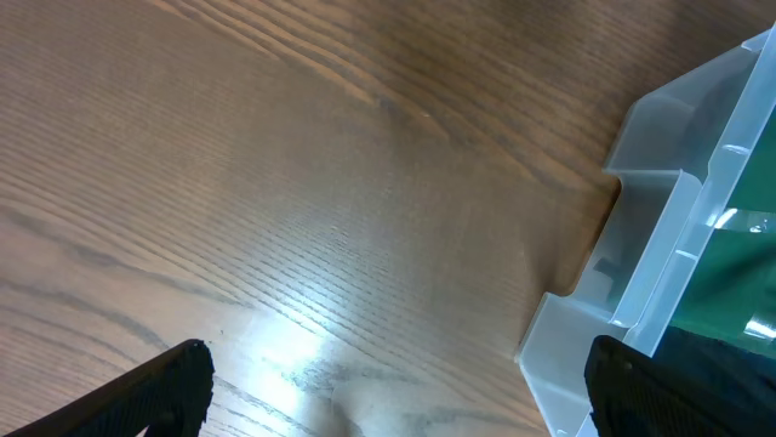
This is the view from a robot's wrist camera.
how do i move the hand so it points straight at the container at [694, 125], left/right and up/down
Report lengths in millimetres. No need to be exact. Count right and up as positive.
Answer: +188, +18
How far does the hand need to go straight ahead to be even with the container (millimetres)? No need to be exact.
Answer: 171
